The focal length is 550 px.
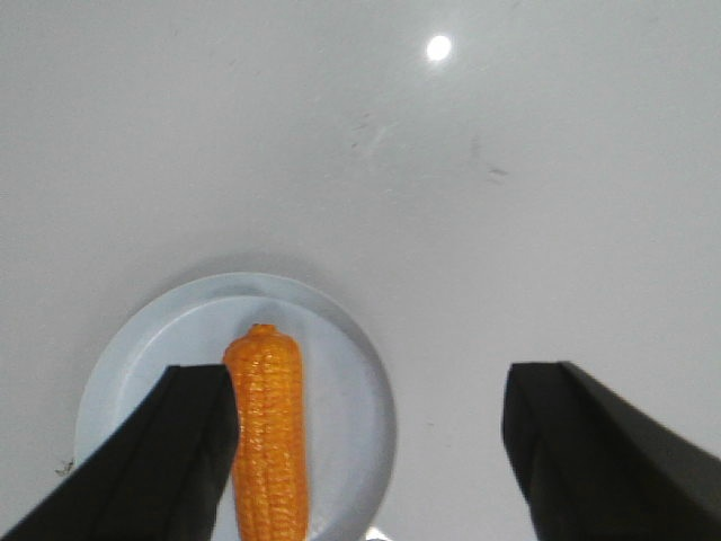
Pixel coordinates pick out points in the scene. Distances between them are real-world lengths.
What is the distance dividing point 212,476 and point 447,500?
261mm

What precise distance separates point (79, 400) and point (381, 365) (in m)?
0.180

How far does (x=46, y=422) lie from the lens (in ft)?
1.083

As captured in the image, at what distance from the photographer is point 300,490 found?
0.975 feet

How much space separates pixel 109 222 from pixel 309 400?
16.3cm

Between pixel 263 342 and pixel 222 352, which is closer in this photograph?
pixel 263 342

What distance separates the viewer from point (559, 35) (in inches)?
13.70

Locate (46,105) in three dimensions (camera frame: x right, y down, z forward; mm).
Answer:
(-193, -95, 349)

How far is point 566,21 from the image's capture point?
34.9 centimetres

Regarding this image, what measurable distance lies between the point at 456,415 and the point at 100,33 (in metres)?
0.322

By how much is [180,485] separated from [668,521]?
6.5 cm

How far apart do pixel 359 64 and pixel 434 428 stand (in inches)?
8.91

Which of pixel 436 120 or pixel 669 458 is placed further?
pixel 436 120

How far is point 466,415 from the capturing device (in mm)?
327

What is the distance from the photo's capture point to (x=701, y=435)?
1.064 feet

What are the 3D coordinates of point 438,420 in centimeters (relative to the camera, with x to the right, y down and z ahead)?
(4.8, 9.6, 32.7)

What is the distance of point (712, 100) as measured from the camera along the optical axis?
0.344 m

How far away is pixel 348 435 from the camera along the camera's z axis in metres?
0.326

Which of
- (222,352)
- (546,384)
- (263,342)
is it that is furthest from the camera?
(222,352)

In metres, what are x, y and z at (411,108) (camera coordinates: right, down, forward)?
(0.034, -0.092, 0.346)

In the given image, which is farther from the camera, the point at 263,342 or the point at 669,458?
the point at 263,342

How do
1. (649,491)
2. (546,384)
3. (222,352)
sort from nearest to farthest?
(649,491) < (546,384) < (222,352)

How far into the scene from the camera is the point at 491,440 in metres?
0.325
